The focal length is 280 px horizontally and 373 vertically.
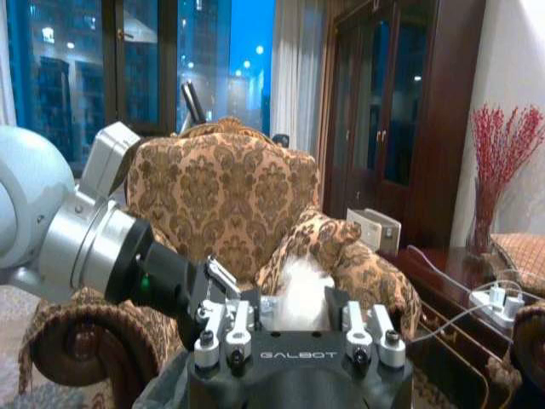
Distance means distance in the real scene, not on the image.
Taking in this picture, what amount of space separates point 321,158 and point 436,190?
4.883ft

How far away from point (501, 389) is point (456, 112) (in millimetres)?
1509

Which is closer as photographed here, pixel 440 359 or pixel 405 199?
pixel 440 359

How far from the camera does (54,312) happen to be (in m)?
0.670

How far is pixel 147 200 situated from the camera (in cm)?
124.5

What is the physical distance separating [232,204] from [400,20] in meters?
1.878

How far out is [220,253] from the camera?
1.359 m

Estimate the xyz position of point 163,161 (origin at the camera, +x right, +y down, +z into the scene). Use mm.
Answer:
(-512, -158, 1255)

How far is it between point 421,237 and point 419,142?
1.782 feet

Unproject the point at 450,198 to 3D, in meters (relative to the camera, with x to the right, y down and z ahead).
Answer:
(1.361, -0.056, 2.148)

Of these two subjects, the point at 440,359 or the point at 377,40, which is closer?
the point at 440,359

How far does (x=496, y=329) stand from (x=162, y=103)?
3.123 meters

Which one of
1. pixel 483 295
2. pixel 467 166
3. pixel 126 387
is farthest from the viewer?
pixel 467 166

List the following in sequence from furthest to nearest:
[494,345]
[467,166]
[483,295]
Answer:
[467,166], [483,295], [494,345]

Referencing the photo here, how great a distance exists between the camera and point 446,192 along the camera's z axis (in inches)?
83.78

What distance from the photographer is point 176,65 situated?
2.994 metres

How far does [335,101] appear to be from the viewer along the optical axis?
10.502ft

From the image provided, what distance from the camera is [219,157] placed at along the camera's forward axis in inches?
53.40

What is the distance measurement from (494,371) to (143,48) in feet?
11.059

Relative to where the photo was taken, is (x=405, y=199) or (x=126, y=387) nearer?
(x=126, y=387)

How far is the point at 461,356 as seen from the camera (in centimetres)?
124.2

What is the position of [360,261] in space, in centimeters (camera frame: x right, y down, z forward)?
(33.2, 15.6, 108.3)

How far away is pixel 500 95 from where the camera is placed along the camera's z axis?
1871 mm
